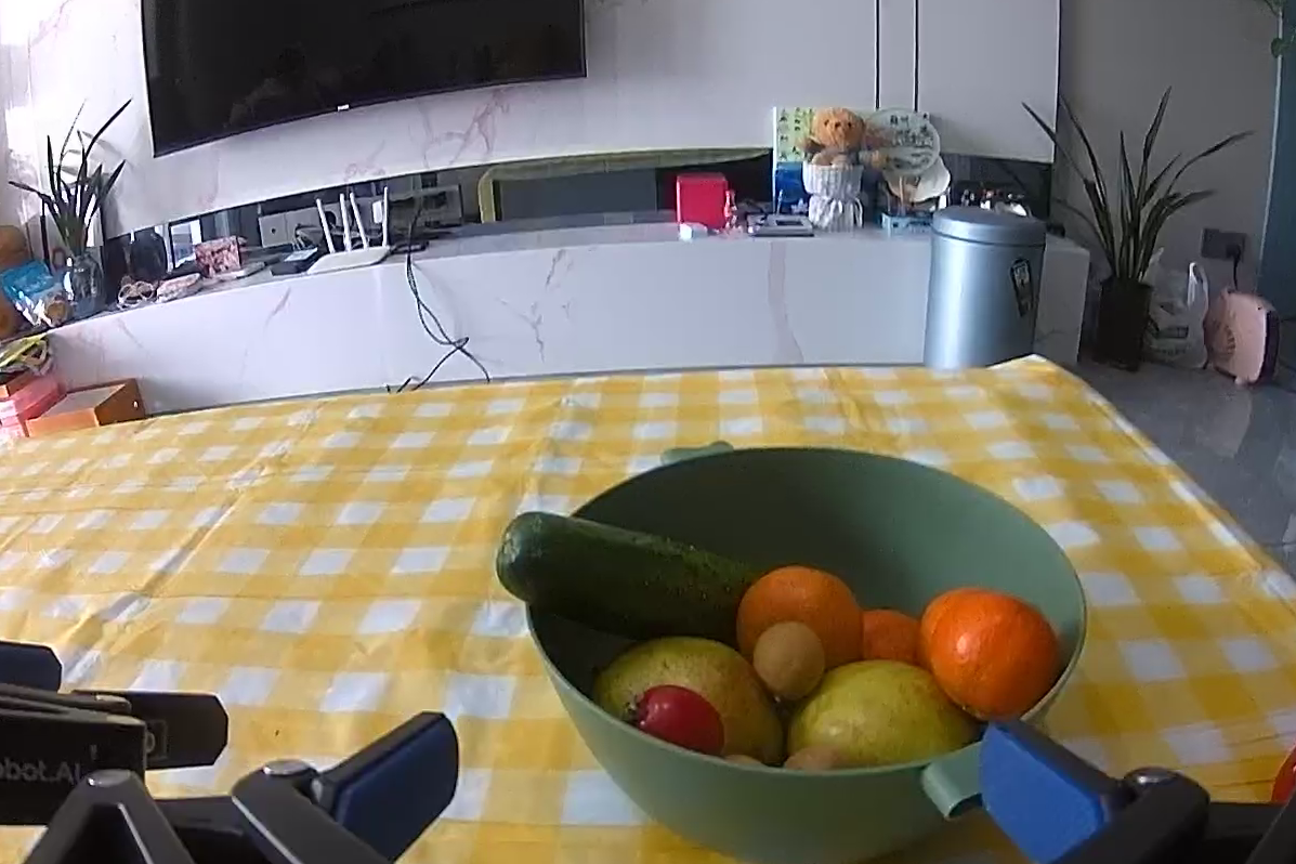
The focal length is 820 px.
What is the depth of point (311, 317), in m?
1.731
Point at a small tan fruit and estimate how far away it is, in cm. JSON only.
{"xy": [789, 658], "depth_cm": 26.7}
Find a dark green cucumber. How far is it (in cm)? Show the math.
Pixel: (627, 575)
Opposite edges: (607, 631), (638, 531)
Apparent span = √((638 − 607)² + (631 − 531)²) = 105 px
True span ≈ 3.6 cm
Distance from the camera = focal length × true span / apparent span = 820 × 3.6 / 105 = 28.1 cm
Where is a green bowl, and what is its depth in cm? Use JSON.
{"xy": [833, 808], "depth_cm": 21.2}
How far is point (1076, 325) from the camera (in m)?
1.846
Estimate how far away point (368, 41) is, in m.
1.556
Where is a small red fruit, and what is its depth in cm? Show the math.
Pixel: (681, 718)
Opposite edges: (635, 698), (723, 733)
Apparent span = √((723 − 635)² + (733 − 698)²) = 95 px
True span ≈ 2.8 cm
Distance from the camera = focal length × true span / apparent span = 820 × 2.8 / 95 = 24.2 cm
